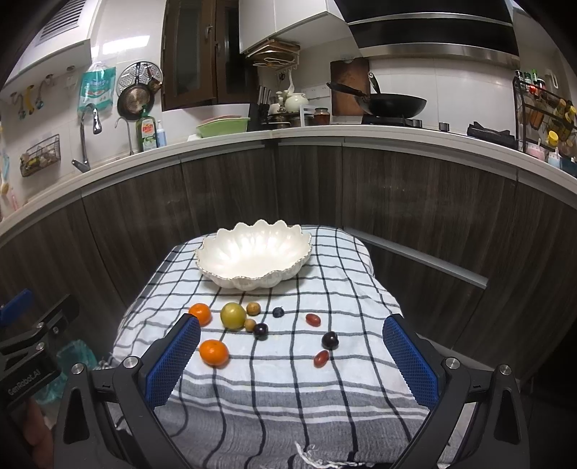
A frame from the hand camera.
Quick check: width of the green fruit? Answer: Approx. 1.8 inches.
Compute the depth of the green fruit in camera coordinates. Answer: Approx. 14.3 inches.
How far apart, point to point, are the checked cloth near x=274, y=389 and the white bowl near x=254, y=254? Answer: Approx. 15.5 inches.
